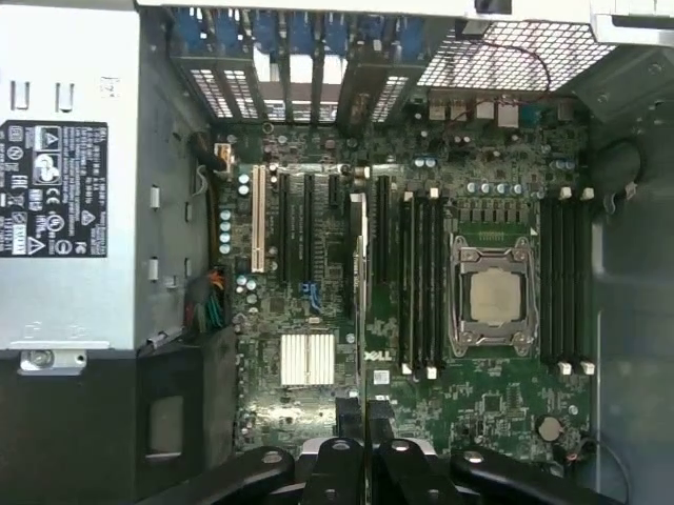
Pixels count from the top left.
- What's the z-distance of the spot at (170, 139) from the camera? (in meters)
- 0.245 m
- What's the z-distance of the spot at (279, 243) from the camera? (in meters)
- 0.342 m
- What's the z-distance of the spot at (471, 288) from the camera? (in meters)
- 0.349 m
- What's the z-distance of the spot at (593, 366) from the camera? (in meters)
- 0.343 m
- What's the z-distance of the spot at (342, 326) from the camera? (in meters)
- 0.348 m
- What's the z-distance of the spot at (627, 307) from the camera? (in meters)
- 0.326 m
